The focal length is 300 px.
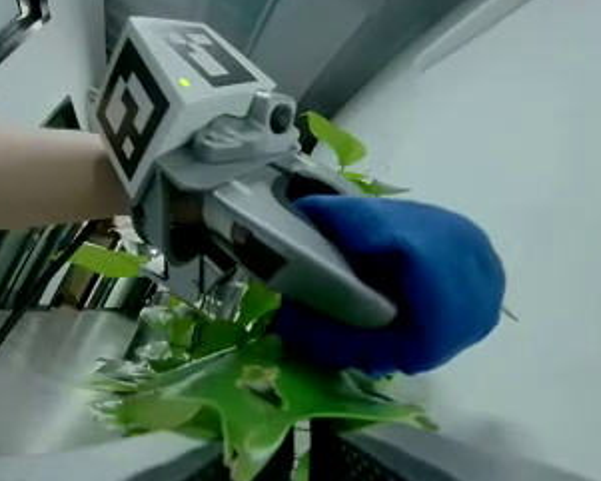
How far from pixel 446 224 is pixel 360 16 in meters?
2.04

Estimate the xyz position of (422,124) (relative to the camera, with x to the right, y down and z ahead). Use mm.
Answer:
(501, -483, 1158)

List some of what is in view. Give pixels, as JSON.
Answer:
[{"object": "leaf", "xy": [258, 392]}]

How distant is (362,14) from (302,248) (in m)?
2.04

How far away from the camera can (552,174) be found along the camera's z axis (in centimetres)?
52.8

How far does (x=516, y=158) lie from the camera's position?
642mm

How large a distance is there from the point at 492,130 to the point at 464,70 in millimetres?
498

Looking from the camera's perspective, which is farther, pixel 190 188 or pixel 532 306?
pixel 532 306

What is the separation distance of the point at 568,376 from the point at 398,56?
2255 mm

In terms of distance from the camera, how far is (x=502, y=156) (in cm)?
68.8

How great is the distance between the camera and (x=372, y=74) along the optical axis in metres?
2.24

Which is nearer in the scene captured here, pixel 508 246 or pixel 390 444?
pixel 390 444

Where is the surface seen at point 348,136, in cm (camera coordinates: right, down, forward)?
(6.9, -15.0, 42.0)

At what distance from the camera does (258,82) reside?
0.527 ft

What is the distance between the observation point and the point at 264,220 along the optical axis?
130mm

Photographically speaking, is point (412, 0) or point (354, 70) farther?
point (354, 70)

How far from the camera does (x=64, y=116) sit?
2.85 metres

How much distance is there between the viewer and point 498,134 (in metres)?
0.73
